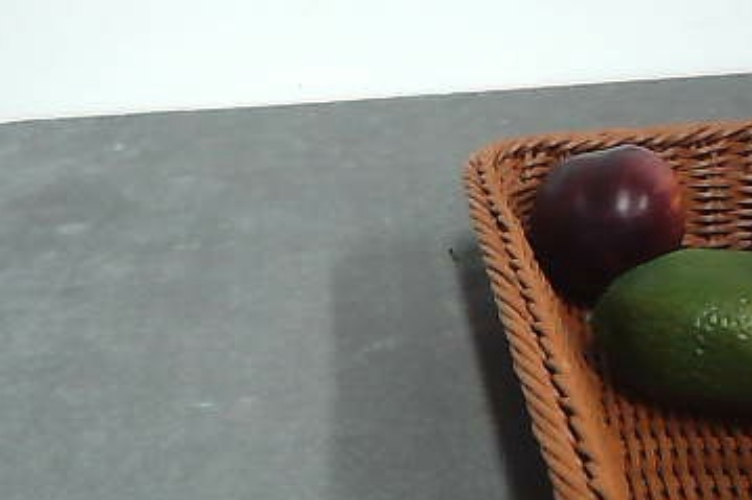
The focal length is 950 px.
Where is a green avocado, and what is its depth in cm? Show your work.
Position in the image: (709, 331)
Edges: (730, 250), (730, 411)
Size in pixels = 411 - 250 = 161 px
Actual size ≈ 5.4 cm
Distance = focal length × actual size / size in pixels = 950 × 5.4 / 161 = 31.9 cm
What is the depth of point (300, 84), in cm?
70.3
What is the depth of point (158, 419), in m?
0.369
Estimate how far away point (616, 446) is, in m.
0.314
